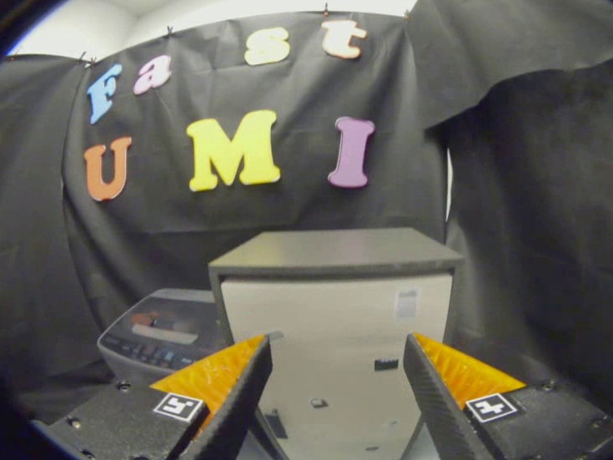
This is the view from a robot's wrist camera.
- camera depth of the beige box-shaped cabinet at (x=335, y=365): 37.7 centimetres
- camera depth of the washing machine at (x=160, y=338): 60.5 centimetres
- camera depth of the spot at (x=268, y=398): 40.6 centimetres
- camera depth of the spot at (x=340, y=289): 35.5 centimetres
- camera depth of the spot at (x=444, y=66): 59.3 centimetres
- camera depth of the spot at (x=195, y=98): 90.7 centimetres
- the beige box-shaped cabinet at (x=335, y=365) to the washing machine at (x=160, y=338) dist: 51.9 centimetres
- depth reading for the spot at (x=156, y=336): 60.3 centimetres
